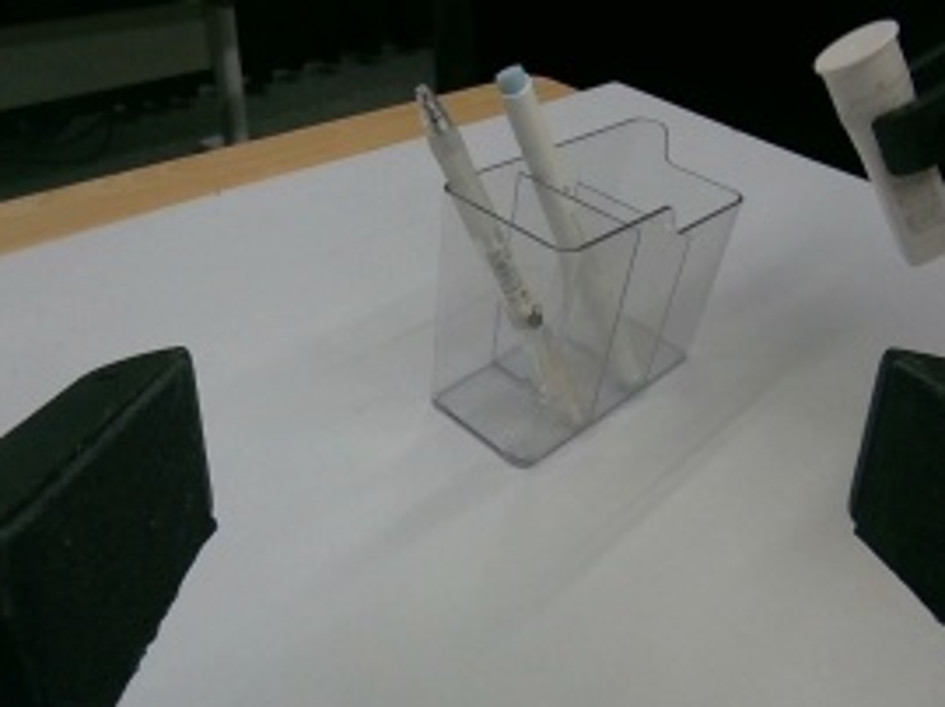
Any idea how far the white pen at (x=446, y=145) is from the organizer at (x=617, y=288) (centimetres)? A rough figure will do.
8 cm
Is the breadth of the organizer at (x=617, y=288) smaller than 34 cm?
Yes
